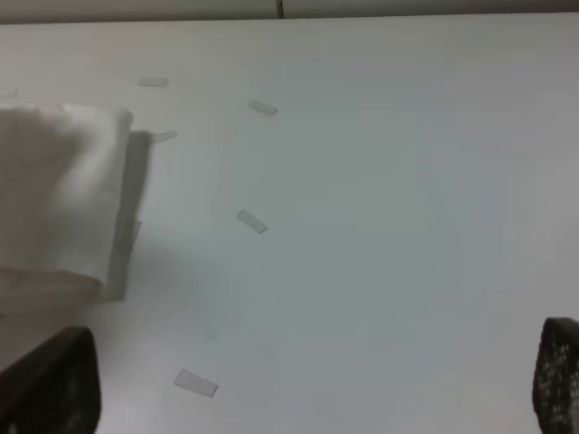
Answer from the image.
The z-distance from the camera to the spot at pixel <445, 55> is 23.1 inches.
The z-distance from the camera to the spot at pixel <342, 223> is 17.7 inches.
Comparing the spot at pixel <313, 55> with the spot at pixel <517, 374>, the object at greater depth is the spot at pixel <313, 55>.
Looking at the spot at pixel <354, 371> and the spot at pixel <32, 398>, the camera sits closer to the spot at pixel <32, 398>.
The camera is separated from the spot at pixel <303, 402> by 14.0 inches.
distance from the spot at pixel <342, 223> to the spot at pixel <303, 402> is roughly 5.9 inches
